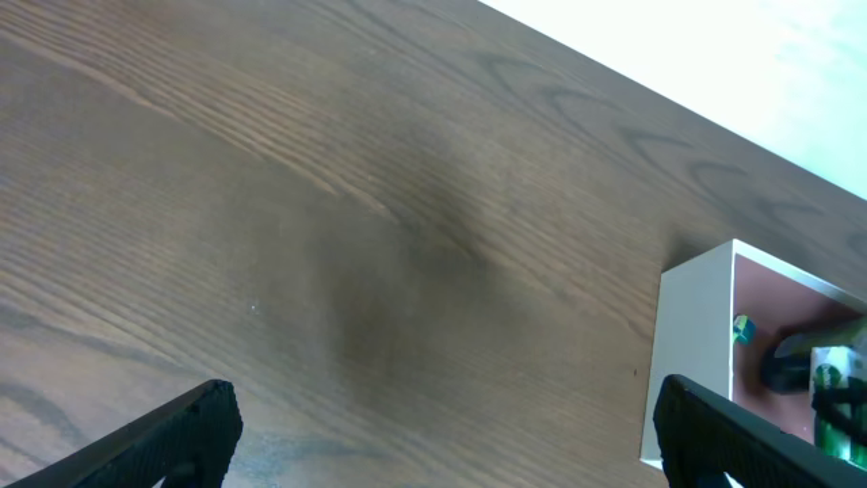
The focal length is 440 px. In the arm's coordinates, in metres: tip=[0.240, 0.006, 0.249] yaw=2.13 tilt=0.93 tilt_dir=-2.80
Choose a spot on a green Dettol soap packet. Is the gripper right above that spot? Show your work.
Green Dettol soap packet: at (835, 361)
Going straight down, the gripper lands at: (336, 437)
Error right in the image ~ 0.359 m
Error up in the image ~ 0.055 m
Image right, in the arm's axes = (cos(yaw), sin(yaw)) = (cos(2.13), sin(2.13)) = (-0.531, 0.848)
Image up, in the arm's axes = (-sin(yaw), cos(yaw)) = (-0.848, -0.531)
Move = error right * image right + error up * image up = 0.359 * (-0.531, 0.848) + 0.055 * (-0.848, -0.531) = (-0.237, 0.275) m
Goal = tip + move = (0.240, 0.006) + (-0.237, 0.275) = (0.003, 0.281) m
Distance to move = sqrt((-0.237)**2 + 0.275**2) = 0.363 m
Lined up (within 0.02 m)? 0.363 >= 0.02, so no
